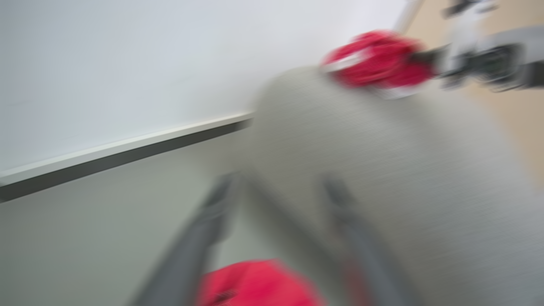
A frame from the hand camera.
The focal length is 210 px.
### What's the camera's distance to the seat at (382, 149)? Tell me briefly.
Roughly 309 millimeters from the viewpoint.

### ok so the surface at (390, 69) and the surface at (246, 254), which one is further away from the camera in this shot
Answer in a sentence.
The more distant is the surface at (246, 254).

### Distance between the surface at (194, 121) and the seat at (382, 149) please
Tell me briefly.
Approximately 511 millimeters.

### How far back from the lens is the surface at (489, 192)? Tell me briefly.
Roughly 267 millimeters from the viewpoint.

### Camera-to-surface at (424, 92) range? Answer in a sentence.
I'd estimate 446 millimeters.

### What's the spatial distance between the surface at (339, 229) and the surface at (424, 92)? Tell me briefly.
~511 millimeters

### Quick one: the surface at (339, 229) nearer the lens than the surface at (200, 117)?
Yes

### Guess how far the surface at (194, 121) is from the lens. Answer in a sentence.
Its depth is about 614 millimeters.

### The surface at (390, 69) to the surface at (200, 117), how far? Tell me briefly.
Best guess: 500 millimeters.

